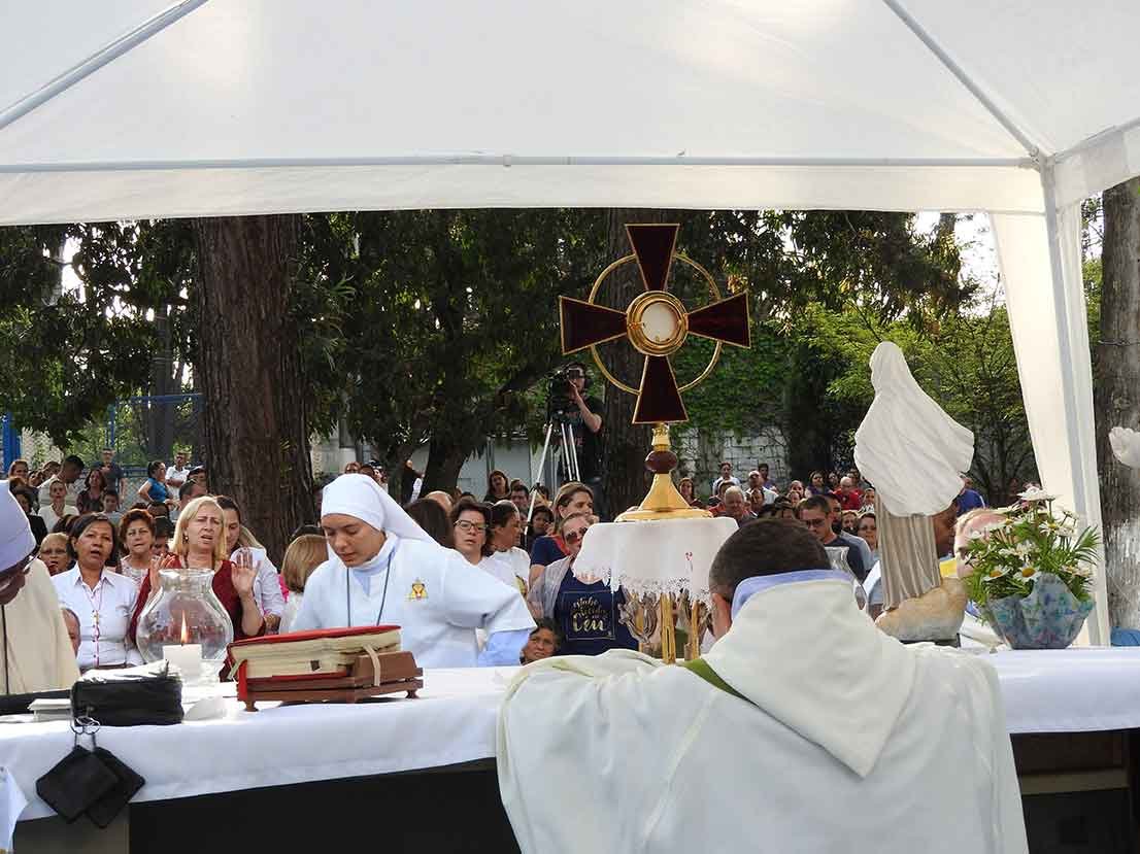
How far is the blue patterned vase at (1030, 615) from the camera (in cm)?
444.5
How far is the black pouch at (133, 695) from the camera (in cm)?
336.7
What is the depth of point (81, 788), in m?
3.19
